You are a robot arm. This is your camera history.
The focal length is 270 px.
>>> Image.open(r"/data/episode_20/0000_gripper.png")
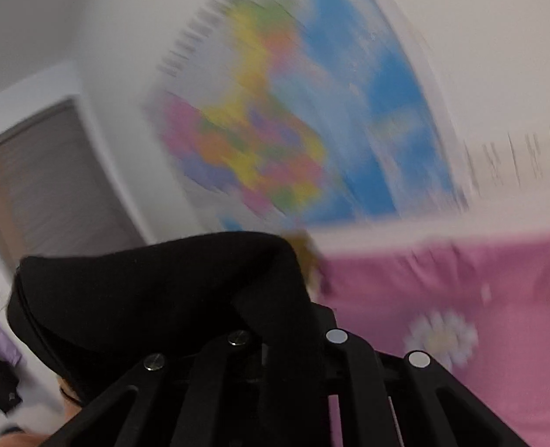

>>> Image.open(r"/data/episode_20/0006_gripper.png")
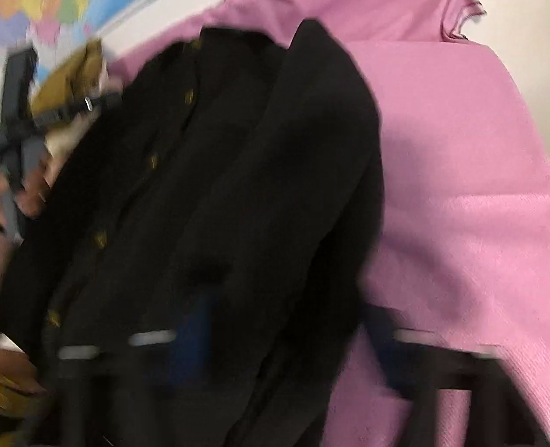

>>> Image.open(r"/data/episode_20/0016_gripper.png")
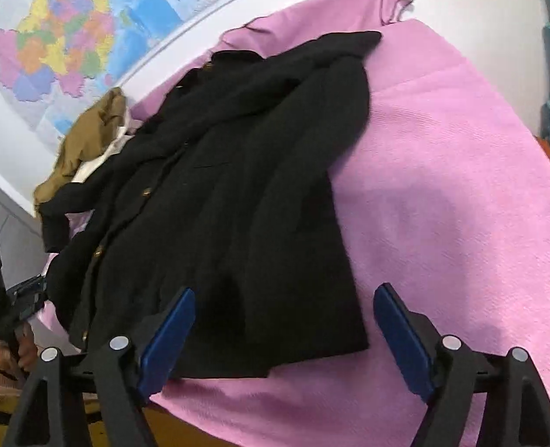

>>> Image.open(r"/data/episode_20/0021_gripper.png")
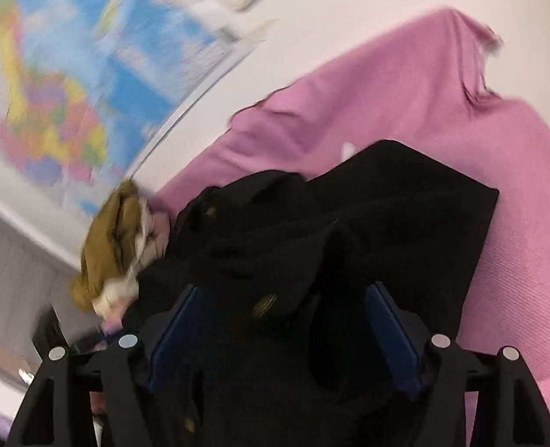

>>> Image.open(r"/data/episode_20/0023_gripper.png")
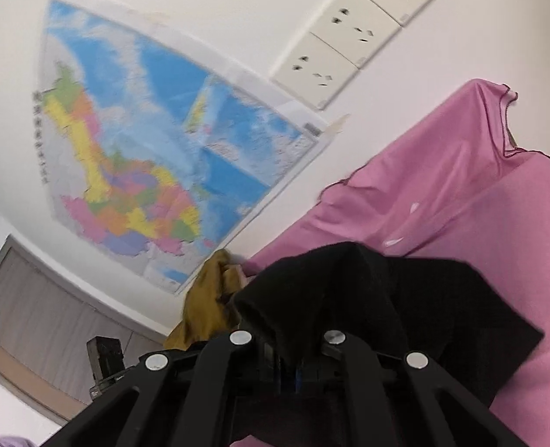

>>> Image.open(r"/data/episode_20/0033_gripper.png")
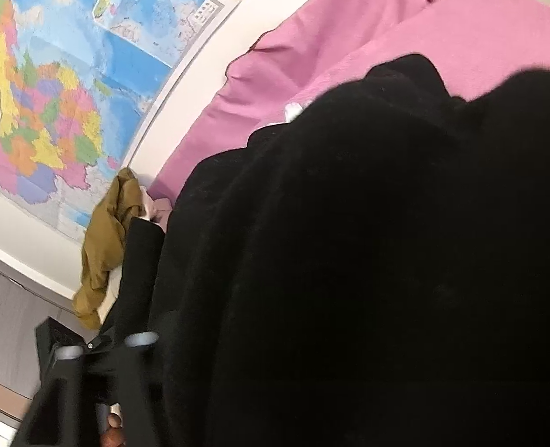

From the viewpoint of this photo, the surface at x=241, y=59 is 360 mm away.
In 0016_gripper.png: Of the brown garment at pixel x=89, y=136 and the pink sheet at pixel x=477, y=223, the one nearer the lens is the pink sheet.
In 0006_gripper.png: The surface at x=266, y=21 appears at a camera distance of 317 mm.
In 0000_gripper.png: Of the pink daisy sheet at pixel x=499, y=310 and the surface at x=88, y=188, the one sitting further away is the surface at x=88, y=188.
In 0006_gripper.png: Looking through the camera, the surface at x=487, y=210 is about 115 mm away.
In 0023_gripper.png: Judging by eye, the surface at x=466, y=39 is 219 mm from the camera.
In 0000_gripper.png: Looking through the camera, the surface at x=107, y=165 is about 1500 mm away.
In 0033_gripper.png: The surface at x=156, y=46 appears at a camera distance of 338 mm.
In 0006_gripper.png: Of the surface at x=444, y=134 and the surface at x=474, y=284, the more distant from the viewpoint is the surface at x=444, y=134.
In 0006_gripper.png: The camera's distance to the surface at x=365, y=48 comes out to 227 mm.
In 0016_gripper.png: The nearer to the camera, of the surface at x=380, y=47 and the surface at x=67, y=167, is the surface at x=380, y=47.
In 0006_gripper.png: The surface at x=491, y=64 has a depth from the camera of 159 mm.
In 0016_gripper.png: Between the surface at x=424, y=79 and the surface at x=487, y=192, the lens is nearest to the surface at x=487, y=192.
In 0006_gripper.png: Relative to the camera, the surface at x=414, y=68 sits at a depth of 195 mm.
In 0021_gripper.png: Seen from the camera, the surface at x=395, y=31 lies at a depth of 218 mm.
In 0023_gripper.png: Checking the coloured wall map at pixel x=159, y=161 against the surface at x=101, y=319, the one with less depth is the coloured wall map at pixel x=159, y=161.
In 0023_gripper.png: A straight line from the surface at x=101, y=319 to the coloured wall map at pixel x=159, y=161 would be 1467 mm long.
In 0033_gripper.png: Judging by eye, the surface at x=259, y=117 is 419 mm from the camera.
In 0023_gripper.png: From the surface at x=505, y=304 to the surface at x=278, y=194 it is 424 mm.
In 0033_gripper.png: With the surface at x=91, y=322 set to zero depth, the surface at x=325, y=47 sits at -247 mm.
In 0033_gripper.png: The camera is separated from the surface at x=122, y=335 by 229 mm.
